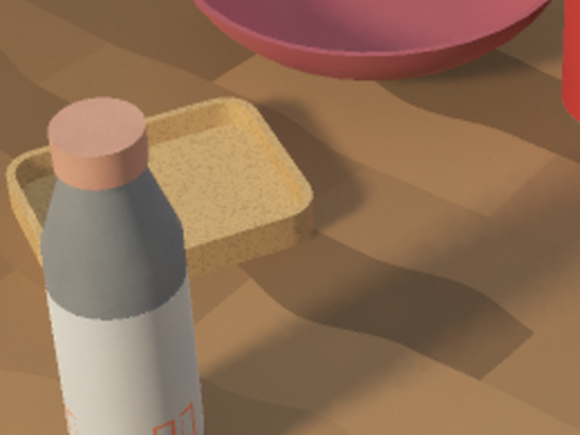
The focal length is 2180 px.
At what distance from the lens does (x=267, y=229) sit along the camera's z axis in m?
0.84

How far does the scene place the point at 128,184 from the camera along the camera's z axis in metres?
0.68

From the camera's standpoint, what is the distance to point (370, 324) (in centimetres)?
81.9

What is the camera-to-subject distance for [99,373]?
713mm

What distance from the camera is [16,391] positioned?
0.80m

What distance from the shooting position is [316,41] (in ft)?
3.13

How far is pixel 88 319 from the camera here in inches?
27.50
